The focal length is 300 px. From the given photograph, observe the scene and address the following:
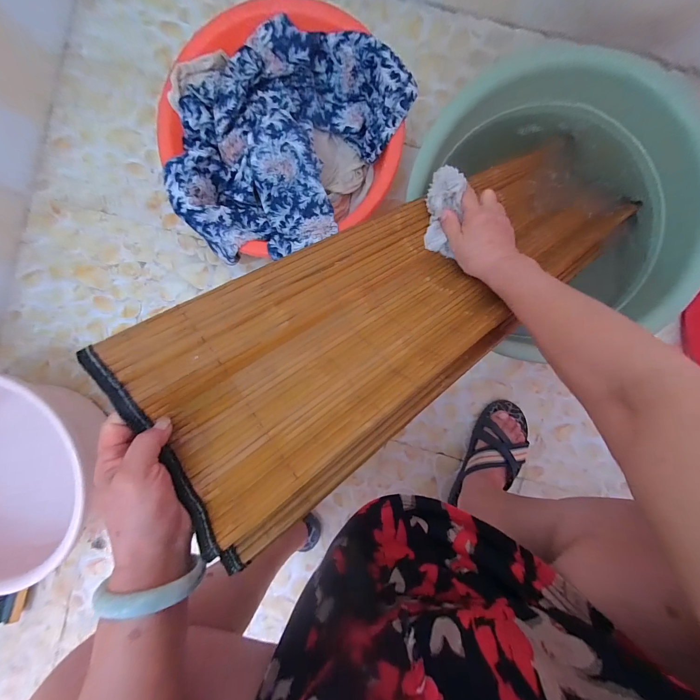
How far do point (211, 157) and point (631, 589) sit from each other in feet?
2.357

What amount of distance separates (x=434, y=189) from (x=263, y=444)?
1.251 feet

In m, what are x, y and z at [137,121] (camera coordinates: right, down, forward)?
(-0.450, -0.482, 0.642)

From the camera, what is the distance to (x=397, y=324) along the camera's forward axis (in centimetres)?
38.6

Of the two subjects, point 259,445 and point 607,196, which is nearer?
point 259,445

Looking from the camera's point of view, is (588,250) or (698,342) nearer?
(588,250)

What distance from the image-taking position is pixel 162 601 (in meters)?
0.222

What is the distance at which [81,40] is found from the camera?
0.614 meters

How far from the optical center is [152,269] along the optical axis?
647 mm

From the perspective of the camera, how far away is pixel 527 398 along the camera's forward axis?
626mm

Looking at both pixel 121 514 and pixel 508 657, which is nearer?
pixel 508 657

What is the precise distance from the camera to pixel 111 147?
0.640m

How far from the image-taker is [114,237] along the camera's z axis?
0.644 metres

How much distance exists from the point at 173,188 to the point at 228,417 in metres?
0.406

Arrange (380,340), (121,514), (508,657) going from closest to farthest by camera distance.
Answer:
(508,657), (121,514), (380,340)

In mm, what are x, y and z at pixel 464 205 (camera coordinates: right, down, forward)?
(154, -194, 410)

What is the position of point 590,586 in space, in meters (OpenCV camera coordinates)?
(0.199, 0.196, 0.251)

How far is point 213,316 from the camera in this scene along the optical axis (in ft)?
1.023

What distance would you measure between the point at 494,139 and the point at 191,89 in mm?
488

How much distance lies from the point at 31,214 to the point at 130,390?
2.329ft

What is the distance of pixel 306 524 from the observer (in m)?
0.629

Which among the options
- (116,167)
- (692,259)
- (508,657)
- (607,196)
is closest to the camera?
(508,657)

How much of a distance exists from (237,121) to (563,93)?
0.507 meters
